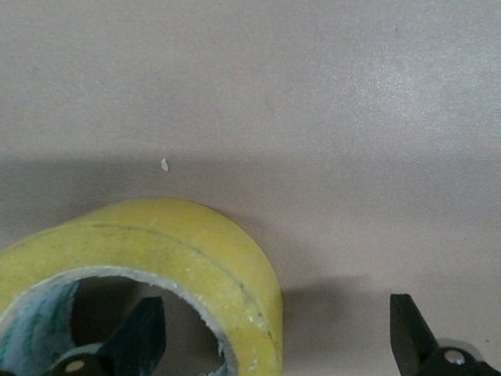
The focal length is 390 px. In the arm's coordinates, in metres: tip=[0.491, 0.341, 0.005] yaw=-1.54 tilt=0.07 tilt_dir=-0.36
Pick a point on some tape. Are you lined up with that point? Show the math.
Tape: pixel (176, 245)
Going straight down, the gripper lands at: (277, 303)
Gap right in the image ≈ -0.029 m
Gap up in the image ≈ 0.036 m
Image right, in the arm's axes = (cos(yaw), sin(yaw)) = (cos(-1.54), sin(-1.54)) = (0.031, -1.000)
Image up, in the arm's axes = (-sin(yaw), cos(yaw)) = (1.000, 0.031)
Move = gap right * image right + gap up * image up = -0.029 * (0.031, -1.000) + 0.036 * (1.000, 0.031) = (0.035, 0.030) m
Target = tip + move = (0.491, 0.341) + (0.035, 0.030) = (0.526, 0.371) m
Length of the move = sqrt(0.035^2 + 0.030^2) = 0.046 m
Lined up (within 0.02 m)? 0.046 >= 0.02, so no
